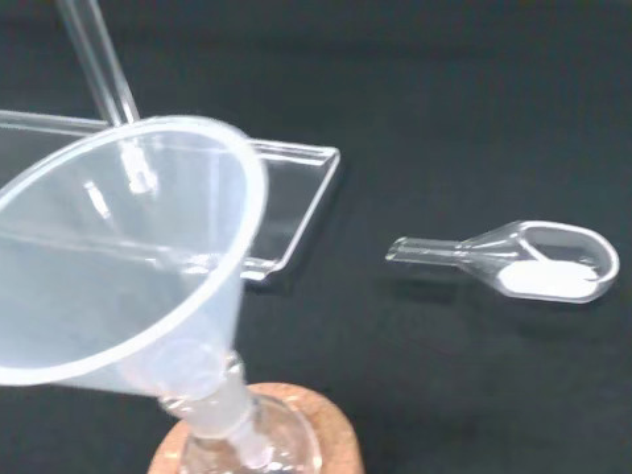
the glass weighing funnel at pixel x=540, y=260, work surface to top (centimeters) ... 2.1
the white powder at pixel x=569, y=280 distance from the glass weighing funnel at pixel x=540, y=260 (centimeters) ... 1.6
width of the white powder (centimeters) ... 1.6
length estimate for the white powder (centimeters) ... 4.3
